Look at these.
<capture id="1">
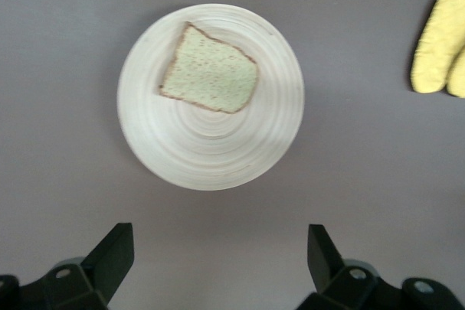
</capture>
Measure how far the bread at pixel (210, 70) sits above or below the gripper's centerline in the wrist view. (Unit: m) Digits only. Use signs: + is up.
+0.127
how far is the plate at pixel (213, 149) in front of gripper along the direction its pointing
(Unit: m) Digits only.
0.357
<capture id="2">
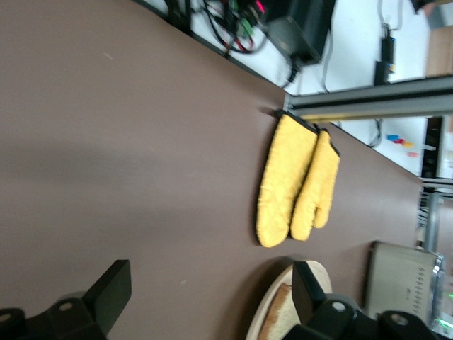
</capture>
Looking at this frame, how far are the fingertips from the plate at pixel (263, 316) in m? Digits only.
0.334
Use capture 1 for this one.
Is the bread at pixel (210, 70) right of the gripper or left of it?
left
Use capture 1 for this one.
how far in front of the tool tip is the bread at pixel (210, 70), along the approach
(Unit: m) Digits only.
0.315
